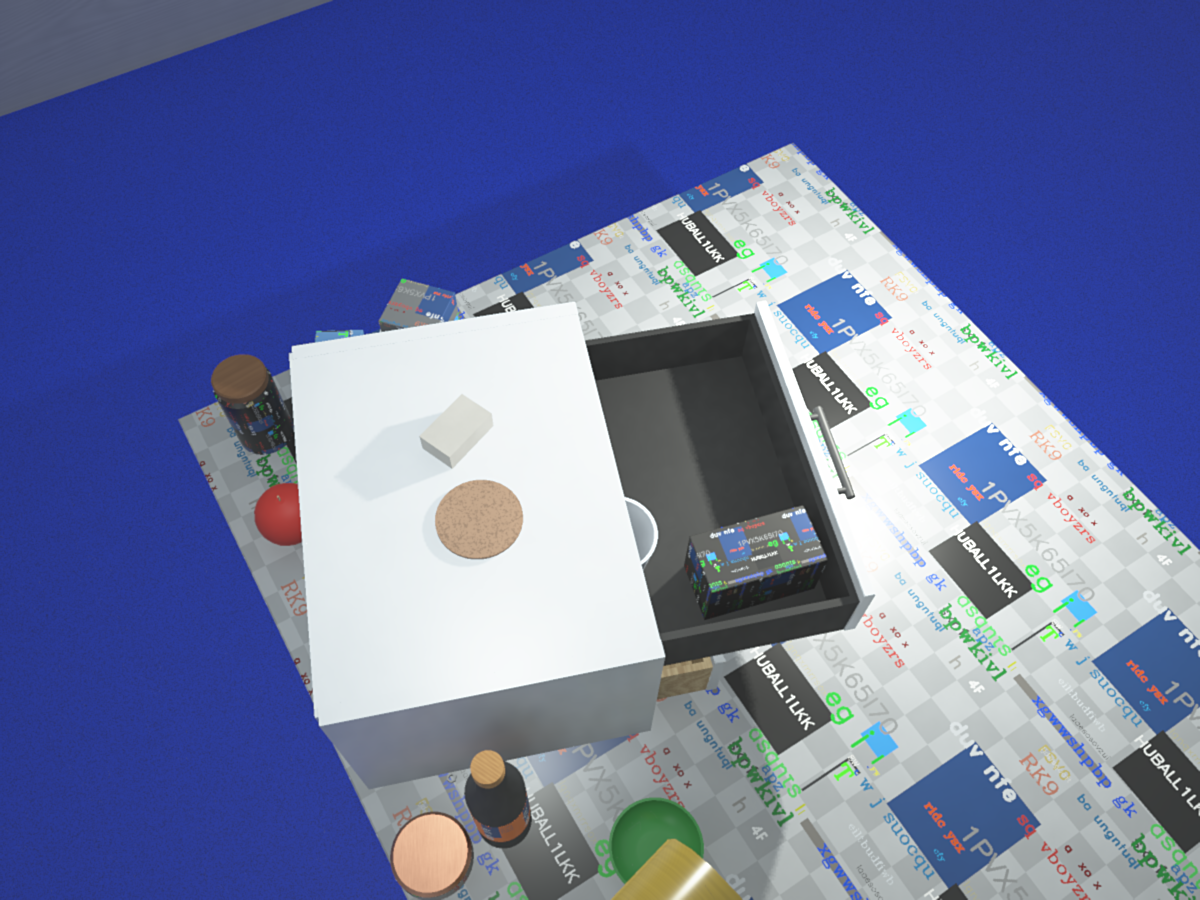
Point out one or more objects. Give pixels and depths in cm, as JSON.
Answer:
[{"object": "can", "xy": [432, 856], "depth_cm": 107.2}, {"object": "bottle", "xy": [498, 800], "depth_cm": 96.9}]

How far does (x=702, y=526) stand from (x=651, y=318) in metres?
0.426

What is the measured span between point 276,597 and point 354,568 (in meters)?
0.299

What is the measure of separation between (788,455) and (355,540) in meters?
0.484

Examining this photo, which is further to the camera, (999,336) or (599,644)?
(999,336)

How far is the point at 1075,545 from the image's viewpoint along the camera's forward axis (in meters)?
1.305

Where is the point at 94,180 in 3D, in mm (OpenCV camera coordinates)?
(-1377, -734, 2803)

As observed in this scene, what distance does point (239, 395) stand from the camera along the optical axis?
1.243m

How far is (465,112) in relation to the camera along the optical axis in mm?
2958

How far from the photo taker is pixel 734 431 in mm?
1226

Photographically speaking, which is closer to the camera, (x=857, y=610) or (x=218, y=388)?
(x=857, y=610)

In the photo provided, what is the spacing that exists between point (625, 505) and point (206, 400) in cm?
170.0

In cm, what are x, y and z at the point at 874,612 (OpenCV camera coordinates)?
(33.5, 19.8, 125.5)

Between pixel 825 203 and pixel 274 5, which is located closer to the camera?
pixel 825 203

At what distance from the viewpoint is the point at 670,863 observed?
715mm

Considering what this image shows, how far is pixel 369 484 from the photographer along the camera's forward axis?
1056 millimetres

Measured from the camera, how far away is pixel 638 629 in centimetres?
97.9

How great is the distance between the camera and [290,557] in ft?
4.210
